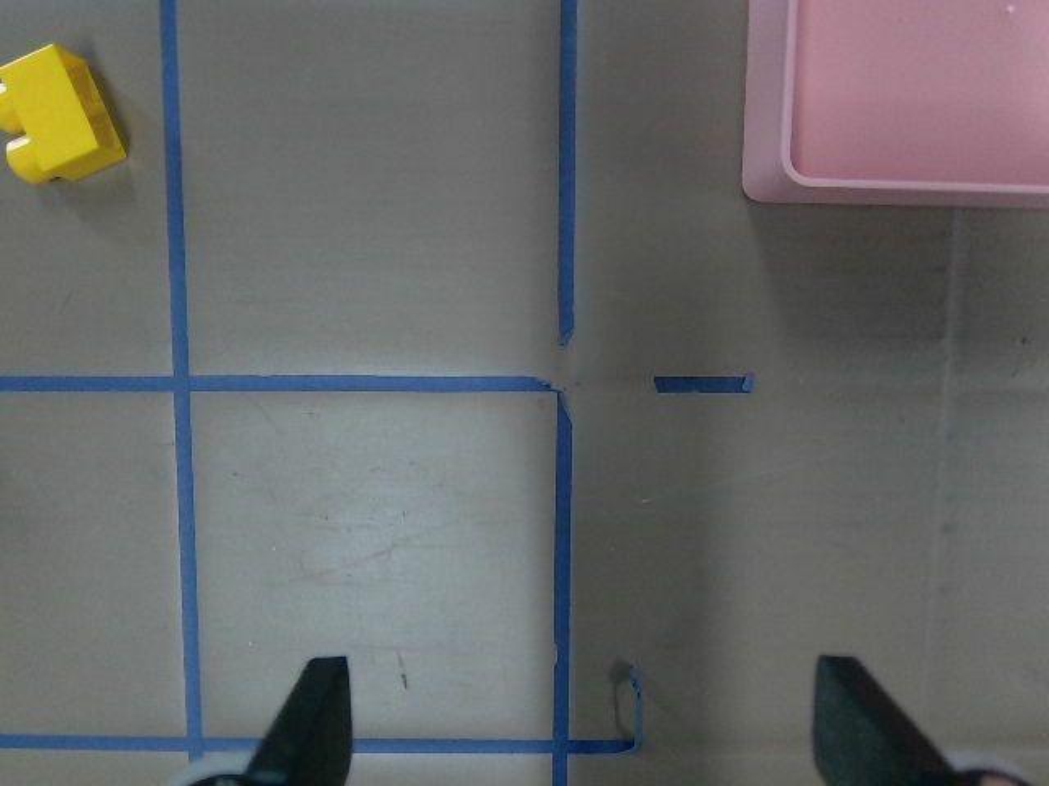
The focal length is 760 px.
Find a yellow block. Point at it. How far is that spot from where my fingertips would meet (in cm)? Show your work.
Where the fingertips would meet: pixel (587, 668), depth: about 16.0 cm
Yellow block: pixel (58, 110), depth: about 43.0 cm
Forward = object depth - fingertip depth = 43.0 - 16.0 = 27.0 cm
Right of the fingertips: about -28.0 cm
Down from the fingertips: about -22.0 cm
Distance = sqrt(forward^2 + right^2 + down^2) = sqrt(27.0^2 + (-28.0)^2 + (-22.0)^2) = 44.7 cm
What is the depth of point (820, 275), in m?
0.468
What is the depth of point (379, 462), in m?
0.481
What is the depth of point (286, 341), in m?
0.474
